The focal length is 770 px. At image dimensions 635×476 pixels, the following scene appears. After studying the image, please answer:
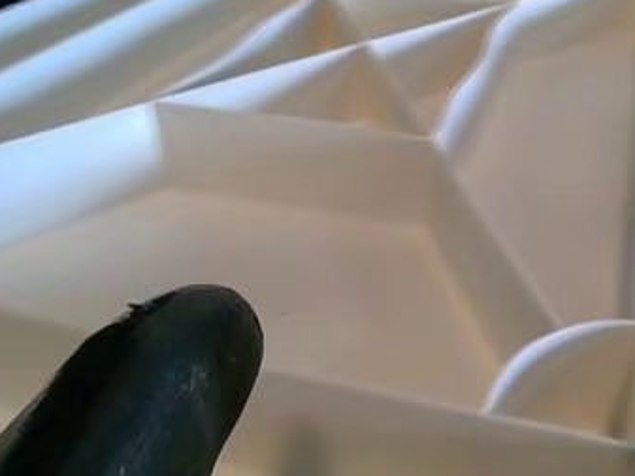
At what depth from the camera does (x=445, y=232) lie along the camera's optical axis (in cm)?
18.9

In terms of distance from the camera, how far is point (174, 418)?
76mm

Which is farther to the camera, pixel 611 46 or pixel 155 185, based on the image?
pixel 611 46

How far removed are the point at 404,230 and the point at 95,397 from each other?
13.0 centimetres

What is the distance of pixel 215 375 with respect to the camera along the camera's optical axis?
88 mm

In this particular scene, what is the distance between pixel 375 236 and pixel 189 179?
0.192ft

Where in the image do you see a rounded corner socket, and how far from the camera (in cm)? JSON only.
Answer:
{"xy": [566, 364], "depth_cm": 13.3}

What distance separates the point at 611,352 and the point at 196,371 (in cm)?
8.4

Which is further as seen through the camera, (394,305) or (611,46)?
(611,46)

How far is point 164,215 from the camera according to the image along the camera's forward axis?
20.6 centimetres

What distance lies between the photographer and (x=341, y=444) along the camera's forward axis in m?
0.132

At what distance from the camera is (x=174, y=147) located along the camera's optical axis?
22.3 centimetres

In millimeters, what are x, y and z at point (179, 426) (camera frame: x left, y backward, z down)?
(13, -76, 19)

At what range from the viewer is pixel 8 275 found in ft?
0.618

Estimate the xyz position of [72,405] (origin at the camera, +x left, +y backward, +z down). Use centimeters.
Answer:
(2.2, -7.2, 1.5)

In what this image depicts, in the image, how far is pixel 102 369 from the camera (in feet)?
0.253

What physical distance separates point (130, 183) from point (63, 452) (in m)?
0.158

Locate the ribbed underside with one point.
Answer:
(434, 196)
